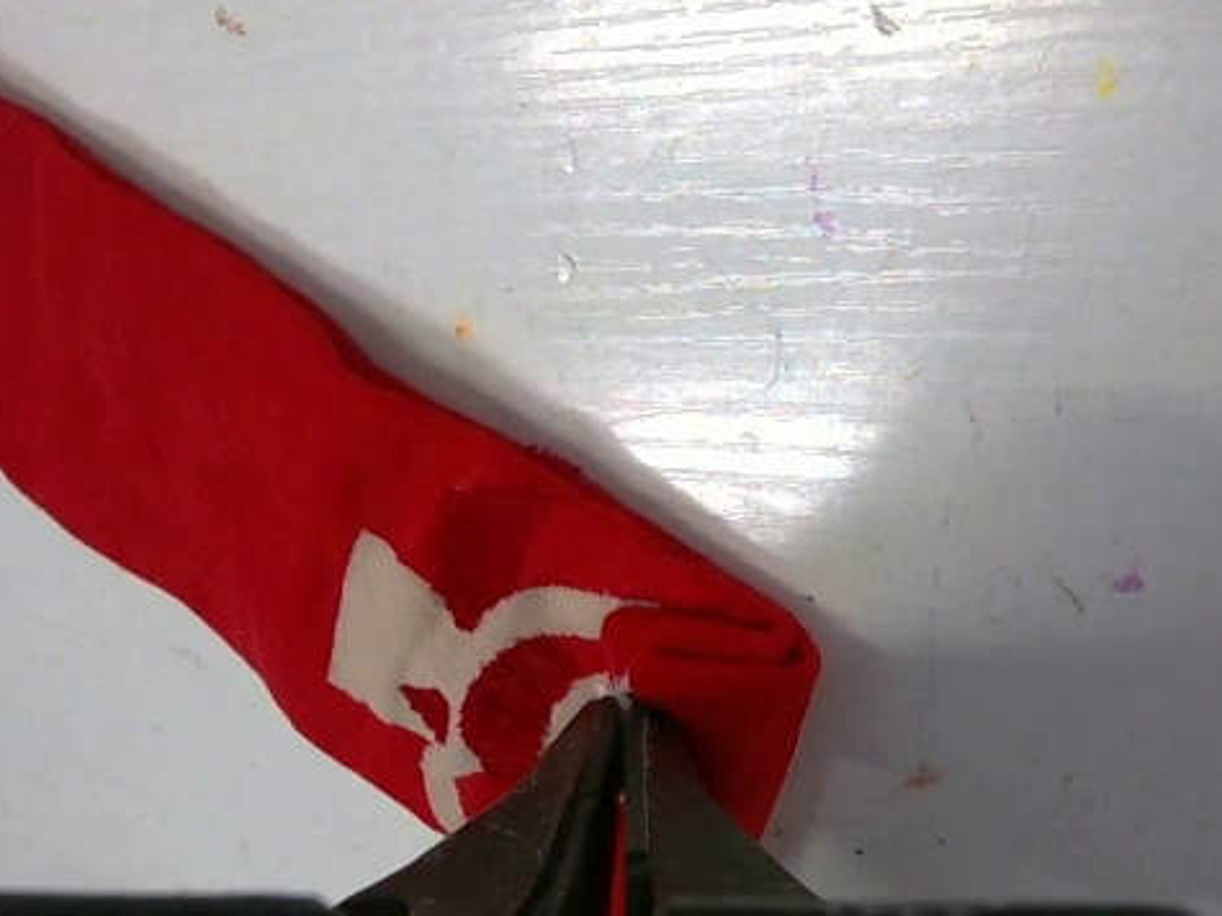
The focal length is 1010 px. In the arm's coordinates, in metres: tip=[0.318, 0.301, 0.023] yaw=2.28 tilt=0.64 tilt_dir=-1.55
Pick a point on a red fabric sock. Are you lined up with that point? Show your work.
Red fabric sock: pixel (430, 593)
Where the gripper would land, going straight down: (669, 686)
Offset right in the image ≈ -0.034 m
Offset up in the image ≈ 0.014 m
Image right, in the arm's axes = (cos(yaw), sin(yaw)) = (cos(2.28), sin(2.28)) = (-0.651, 0.759)
Image up, in the arm's axes = (-sin(yaw), cos(yaw)) = (-0.759, -0.651)
Move = offset right * image right + offset up * image up = -0.034 * (-0.651, 0.759) + 0.014 * (-0.759, -0.651) = (0.012, -0.035) m
New position = tip + move = (0.318, 0.301) + (0.012, -0.035) = (0.330, 0.266) m
Distance to move = sqrt(0.012^2 + (-0.035)^2) = 0.037 m
Lined up (within 0.02 m)? 0.037 >= 0.02, so no
